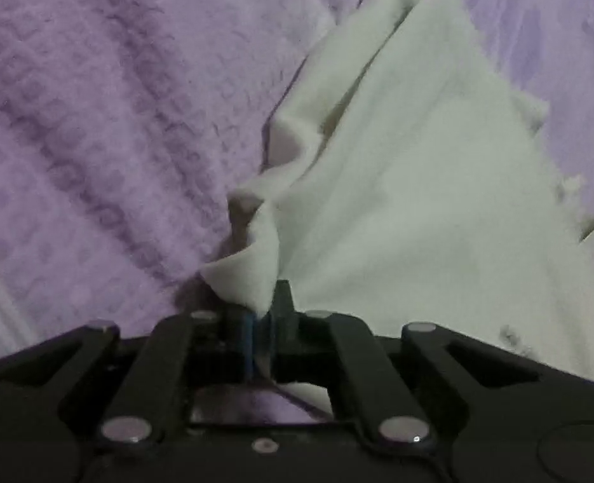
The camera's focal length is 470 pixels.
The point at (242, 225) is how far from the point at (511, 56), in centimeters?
42 centimetres

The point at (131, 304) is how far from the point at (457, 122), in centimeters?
20 centimetres

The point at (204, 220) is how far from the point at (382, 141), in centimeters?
9 centimetres

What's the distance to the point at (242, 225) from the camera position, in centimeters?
15 centimetres

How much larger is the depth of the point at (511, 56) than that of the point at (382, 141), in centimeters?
24 centimetres

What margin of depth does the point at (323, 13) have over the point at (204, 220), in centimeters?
7 centimetres

